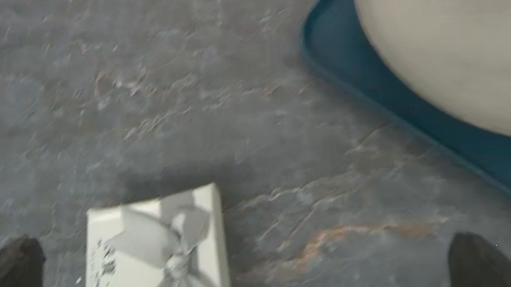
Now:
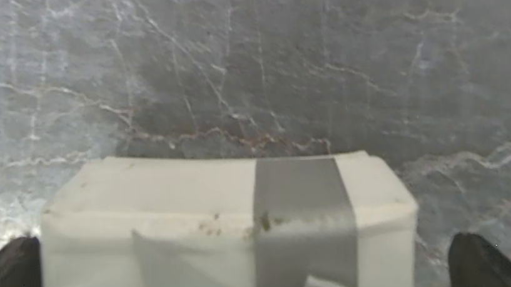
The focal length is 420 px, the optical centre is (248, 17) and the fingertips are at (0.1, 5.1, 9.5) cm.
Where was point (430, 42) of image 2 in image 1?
[240, 152]
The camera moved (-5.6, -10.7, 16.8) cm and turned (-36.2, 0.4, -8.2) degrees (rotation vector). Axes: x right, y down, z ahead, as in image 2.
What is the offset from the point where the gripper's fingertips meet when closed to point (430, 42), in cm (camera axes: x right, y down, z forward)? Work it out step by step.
Same point in image 1: (240, 152)
Lens distortion: small
With the camera's turn undone = (240, 152) rotated by (36.2, -0.4, 8.2) degrees = (237, -124)
Parallax in x = 237 - 430 = -193 px
Pixels from centre = 237 - 248 = -11 px
Depth = (focal length * move right - pixels from centre * move ahead) / parallax = (420 * (-5.6) - (-11) * 16.8) / (-193) = (-2352 - (-184.8)) / (-193) = -2167.2 / (-193) = 11.2 cm
Right of the camera = (x - centre x) * depth / focal length = (430 - 248) * 11.2 / 420 = 4.9 cm
Down from the camera = (y - centre y) * depth / focal length = (42 - 17) * 11.2 / 420 = 0.7 cm
From the fingertips = (right, down, depth) - fingertips = (4.9, 0.7, 11.2) - (0.1, 5.1, 9.5) = (4.8, -4.4, 1.7) cm
Between the fingers? no
